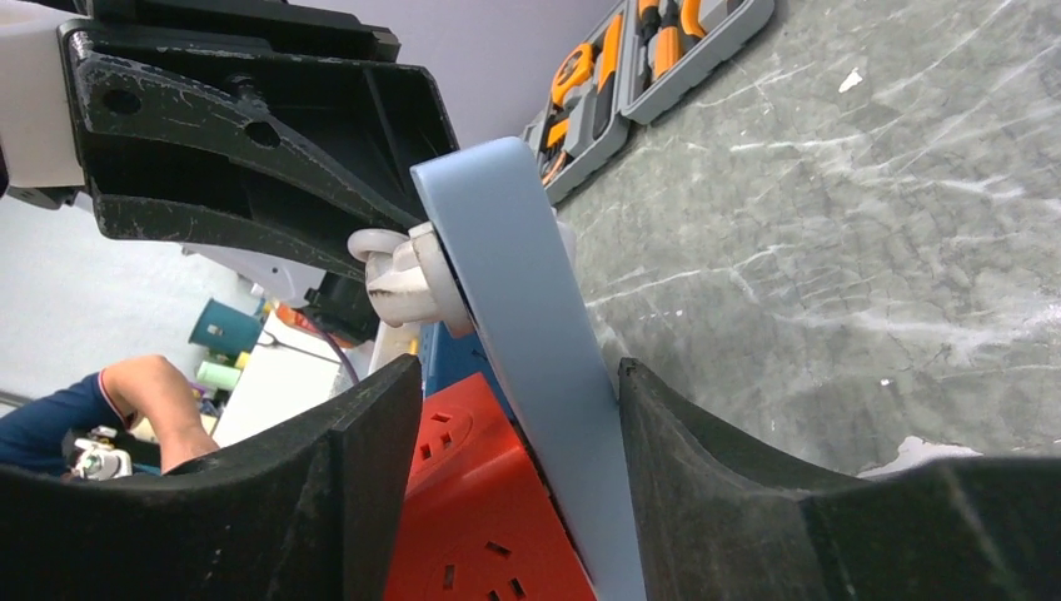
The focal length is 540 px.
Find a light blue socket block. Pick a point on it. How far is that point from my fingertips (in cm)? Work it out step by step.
Where the fingertips would meet: at (519, 366), depth ≈ 14.9 cm
Light blue socket block: at (481, 190), depth ≈ 12.3 cm
Ahead = object depth − fingertip depth = 12.3 − 14.9 = -2.6 cm
Right of the fingertips ≈ -0.8 cm
Down from the fingertips ≈ -4.3 cm
Distance = √(ahead² + right² + down²) = √((-2.6)² + (-0.8)² + (-4.3)²) = 5.1 cm
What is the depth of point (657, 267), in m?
0.321
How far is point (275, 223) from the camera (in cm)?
18.0
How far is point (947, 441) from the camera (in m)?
0.159
